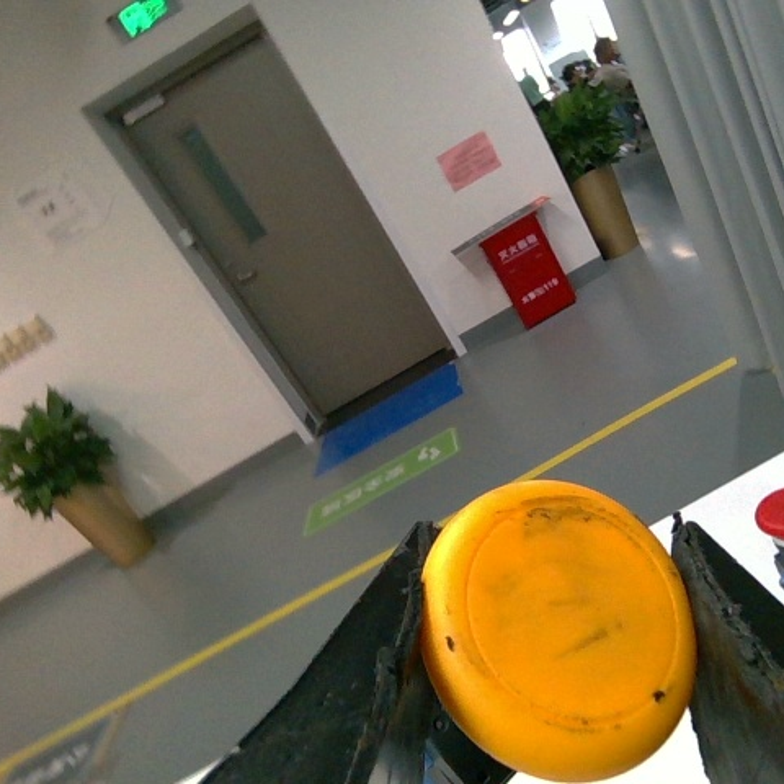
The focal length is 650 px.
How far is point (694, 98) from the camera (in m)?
1.40
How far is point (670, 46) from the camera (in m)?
1.37
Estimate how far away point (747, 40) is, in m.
1.09
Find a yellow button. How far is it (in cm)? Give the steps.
Location: (557, 628)
Edge pixels: (423, 630), (693, 630)
Size in the image = 693 - 423 = 270 px
Real size ≈ 3.4 cm
Distance = focal length × real size / size in the image = 650 × 3.4 / 270 = 8.2 cm
